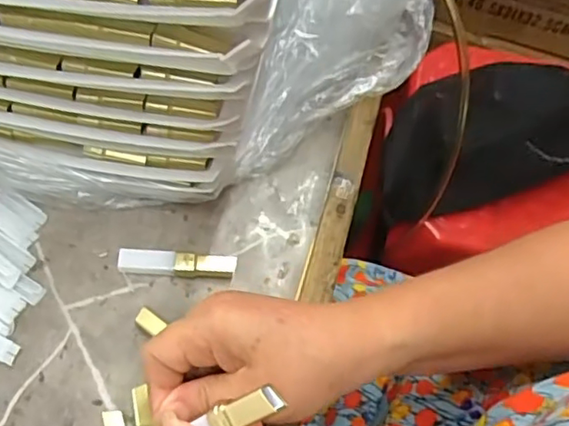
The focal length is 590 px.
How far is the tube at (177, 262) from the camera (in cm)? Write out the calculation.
Edges: (117, 260), (236, 267)
Actual size ≈ 7.8 cm
Apparent size = √((236 − 117)² + (267 − 260)²) = 119 px
Distance from the camera = focal length × actual size ÷ apparent size = 590 × 7.8 ÷ 119 = 38.7 cm
